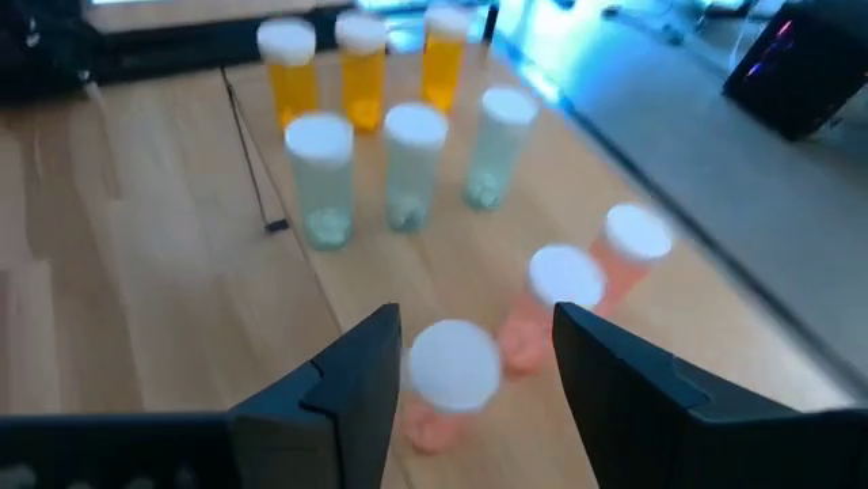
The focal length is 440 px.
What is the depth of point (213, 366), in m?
0.315
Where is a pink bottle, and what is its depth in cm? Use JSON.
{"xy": [564, 273], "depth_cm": 14.8}
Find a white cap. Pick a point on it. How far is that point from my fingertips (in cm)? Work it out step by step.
Where the fingertips would meet: at (485, 320), depth: about 10.9 cm
White cap: at (453, 359), depth: about 12.4 cm
Ahead = object depth - fingertip depth = 12.4 - 10.9 = 1.5 cm
Right of the fingertips: about -0.7 cm
Down from the fingertips: about 1.4 cm
Total distance = sqrt(ahead^2 + right^2 + down^2) = sqrt(1.5^2 + (-0.7)^2 + 1.4^2) = 2.2 cm
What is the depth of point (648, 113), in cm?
220.7
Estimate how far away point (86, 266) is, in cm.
34.5
